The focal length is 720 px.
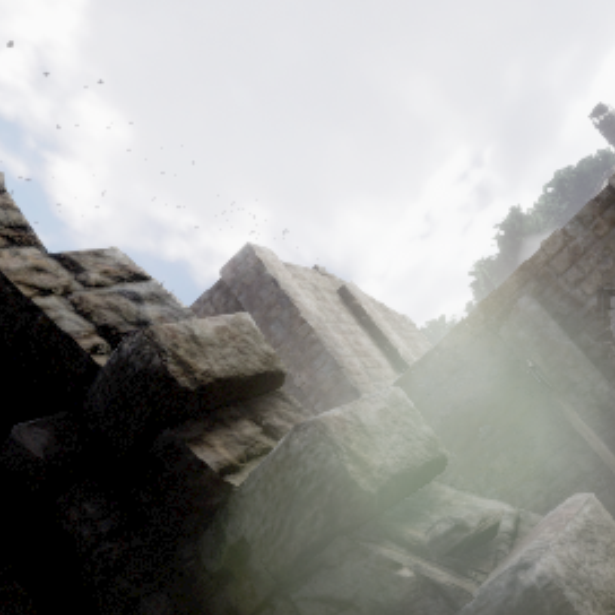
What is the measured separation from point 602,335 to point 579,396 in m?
1.67

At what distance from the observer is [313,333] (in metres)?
20.7

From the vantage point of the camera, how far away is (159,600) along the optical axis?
348 centimetres

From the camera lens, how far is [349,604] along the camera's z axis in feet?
9.72

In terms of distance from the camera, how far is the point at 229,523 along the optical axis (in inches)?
132

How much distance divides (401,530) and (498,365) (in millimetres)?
15987

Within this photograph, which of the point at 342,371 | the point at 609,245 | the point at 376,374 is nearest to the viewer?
the point at 609,245

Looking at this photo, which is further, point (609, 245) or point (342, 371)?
point (342, 371)

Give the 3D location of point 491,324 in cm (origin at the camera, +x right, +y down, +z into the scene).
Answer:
(489, 45, 1855)

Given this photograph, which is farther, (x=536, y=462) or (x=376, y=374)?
(x=376, y=374)

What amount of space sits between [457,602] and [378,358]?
21546 millimetres

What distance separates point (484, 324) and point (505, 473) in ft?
13.0

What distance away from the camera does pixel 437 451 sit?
3.38m

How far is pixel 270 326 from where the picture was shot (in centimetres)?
2136

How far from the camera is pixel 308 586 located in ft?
10.1

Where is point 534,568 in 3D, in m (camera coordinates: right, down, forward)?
(0.80, 0.93, 2.42)

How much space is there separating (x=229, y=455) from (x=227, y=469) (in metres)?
0.09

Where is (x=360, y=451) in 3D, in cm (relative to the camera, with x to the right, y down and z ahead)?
(24, 61, 306)

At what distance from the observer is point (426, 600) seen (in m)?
2.72

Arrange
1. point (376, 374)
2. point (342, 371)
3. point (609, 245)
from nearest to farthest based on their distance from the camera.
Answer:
point (609, 245) < point (342, 371) < point (376, 374)

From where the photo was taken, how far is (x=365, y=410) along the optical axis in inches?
129

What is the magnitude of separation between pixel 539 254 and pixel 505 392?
3712 millimetres
